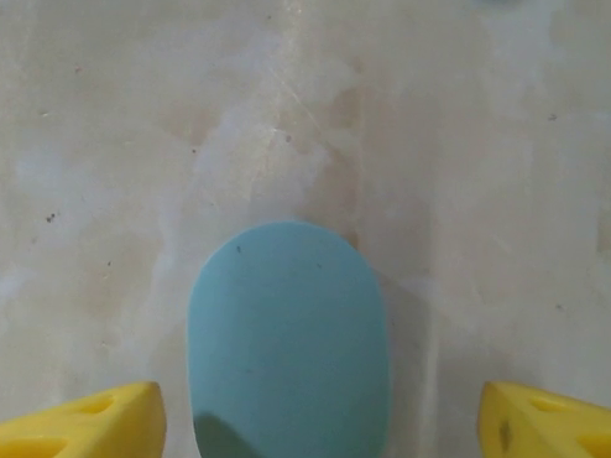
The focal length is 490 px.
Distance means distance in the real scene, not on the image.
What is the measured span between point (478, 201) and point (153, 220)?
0.082m

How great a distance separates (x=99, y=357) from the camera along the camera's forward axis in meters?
0.119

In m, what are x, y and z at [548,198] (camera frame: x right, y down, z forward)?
(0.064, -0.008, 0.125)

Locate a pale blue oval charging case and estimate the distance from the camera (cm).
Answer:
[288,360], 9.4 cm

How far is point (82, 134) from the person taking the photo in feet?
0.389

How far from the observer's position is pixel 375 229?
0.123 meters

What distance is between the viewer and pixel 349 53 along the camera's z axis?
122 millimetres

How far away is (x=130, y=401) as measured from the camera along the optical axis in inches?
3.21

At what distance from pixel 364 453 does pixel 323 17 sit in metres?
0.101

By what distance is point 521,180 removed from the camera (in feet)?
0.409

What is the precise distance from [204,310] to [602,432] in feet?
0.229

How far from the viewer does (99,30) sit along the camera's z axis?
119mm

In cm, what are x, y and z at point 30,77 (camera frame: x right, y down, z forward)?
(-6.6, -3.7, 11.8)

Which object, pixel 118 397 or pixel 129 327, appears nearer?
pixel 118 397

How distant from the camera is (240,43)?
0.121 meters

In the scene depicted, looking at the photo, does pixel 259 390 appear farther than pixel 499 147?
No

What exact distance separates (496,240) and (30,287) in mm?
116

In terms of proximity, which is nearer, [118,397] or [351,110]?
[118,397]
